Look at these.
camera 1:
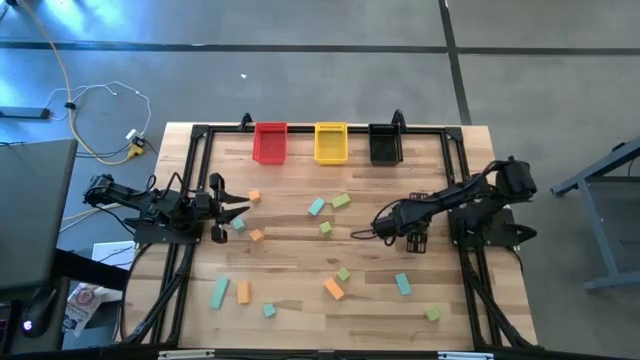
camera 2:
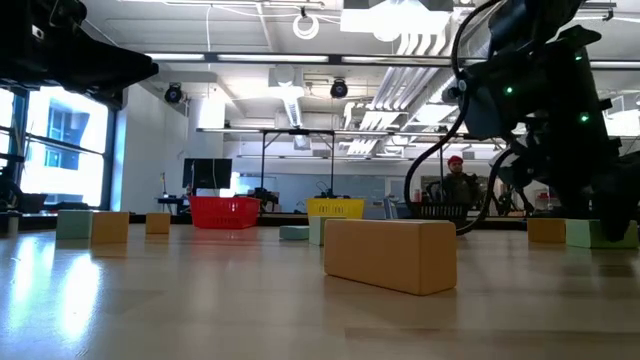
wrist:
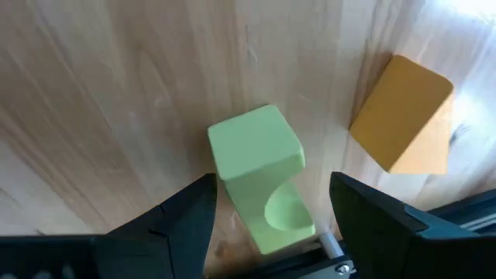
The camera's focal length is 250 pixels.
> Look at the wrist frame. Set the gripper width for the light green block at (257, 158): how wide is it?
2.7 cm
